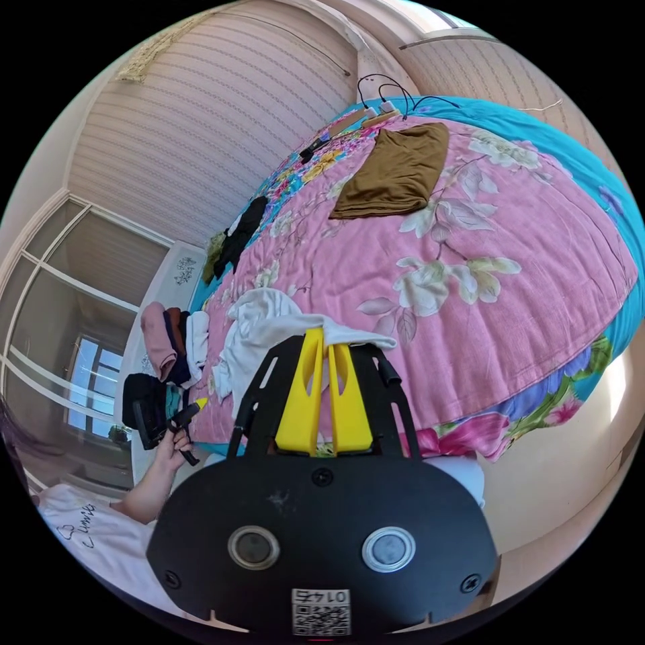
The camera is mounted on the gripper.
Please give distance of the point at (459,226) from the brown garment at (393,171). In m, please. approximately 0.209 m
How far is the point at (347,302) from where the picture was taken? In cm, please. approximately 26.5 cm
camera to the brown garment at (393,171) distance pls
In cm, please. approximately 27.8 cm
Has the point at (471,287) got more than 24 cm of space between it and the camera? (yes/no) no
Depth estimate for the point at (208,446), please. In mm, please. approximately 543 mm
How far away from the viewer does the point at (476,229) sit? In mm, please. approximately 162 mm
